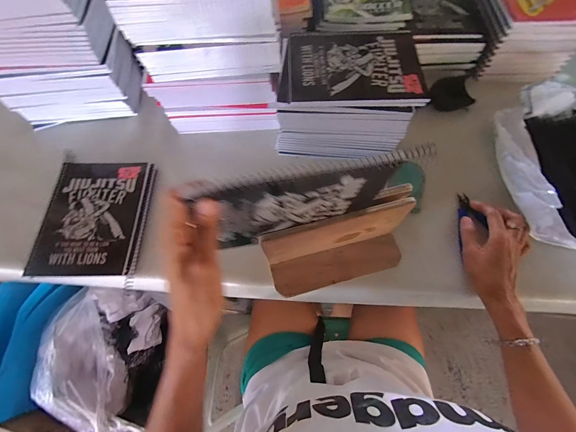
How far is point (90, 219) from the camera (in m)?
0.440
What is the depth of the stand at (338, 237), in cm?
36.5
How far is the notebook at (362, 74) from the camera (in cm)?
41.6
